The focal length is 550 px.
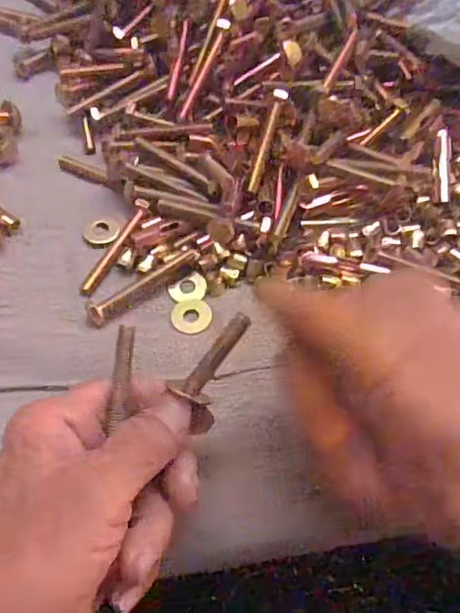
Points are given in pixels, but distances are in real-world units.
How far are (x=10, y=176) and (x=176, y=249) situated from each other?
11.4cm

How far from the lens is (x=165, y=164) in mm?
323

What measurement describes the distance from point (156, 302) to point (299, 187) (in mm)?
105

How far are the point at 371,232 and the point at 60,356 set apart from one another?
178mm

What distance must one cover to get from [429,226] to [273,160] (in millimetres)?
96

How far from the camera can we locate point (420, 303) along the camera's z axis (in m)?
0.290

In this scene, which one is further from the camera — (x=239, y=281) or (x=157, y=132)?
(x=157, y=132)

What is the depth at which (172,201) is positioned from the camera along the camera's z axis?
0.311 meters

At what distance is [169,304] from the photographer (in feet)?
0.967

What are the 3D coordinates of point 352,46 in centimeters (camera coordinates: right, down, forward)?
(7.4, -15.7, 33.6)

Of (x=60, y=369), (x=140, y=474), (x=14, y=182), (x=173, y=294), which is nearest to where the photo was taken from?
(x=140, y=474)

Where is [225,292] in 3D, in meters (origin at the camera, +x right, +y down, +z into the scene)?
(-0.002, -0.007, 0.298)

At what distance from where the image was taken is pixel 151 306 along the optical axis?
293 mm

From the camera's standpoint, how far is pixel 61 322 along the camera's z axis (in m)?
0.283

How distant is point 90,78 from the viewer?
1.125 feet

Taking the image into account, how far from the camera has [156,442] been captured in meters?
0.207

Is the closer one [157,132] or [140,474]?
[140,474]

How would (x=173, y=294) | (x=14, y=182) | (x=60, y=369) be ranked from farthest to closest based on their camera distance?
(x=14, y=182) → (x=173, y=294) → (x=60, y=369)

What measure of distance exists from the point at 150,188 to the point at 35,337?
0.104m

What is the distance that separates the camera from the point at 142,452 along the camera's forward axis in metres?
0.200

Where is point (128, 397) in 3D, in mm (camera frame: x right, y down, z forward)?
(-40, 35, 215)

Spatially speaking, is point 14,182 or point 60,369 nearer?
point 60,369

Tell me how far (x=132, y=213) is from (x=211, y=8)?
0.137 metres
